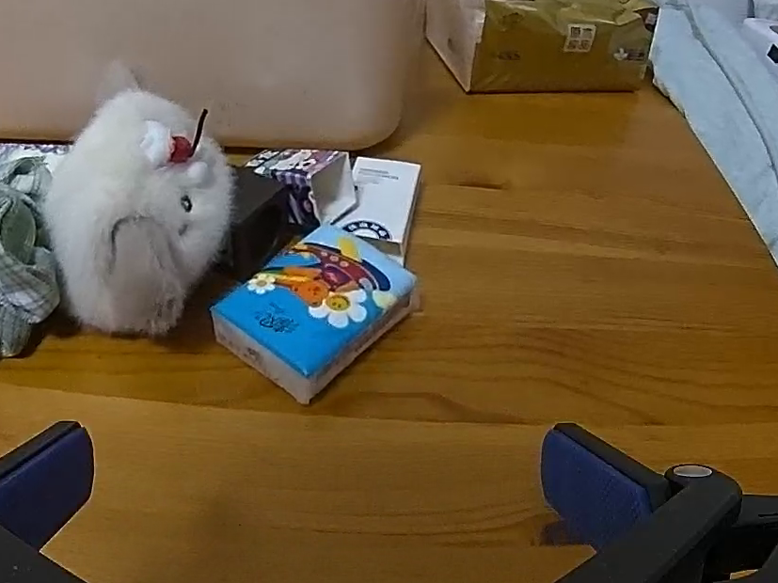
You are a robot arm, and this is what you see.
Q: If I crop a thin strip at a time from the right side, which of the tissue pack or the gold packet near column 549, row 34 stays in the picture longer?
A: the tissue pack
Q: If someone who confuses left with right were asked to point at the object on the right here, which would they point at, the tissue pack or the gold packet near column 549, row 34?
A: the tissue pack
Q: In a y-up frame laid over the photo, is the y component of the offset vector from the gold packet near column 549, row 34 toward the tissue pack negative or positive?
A: negative
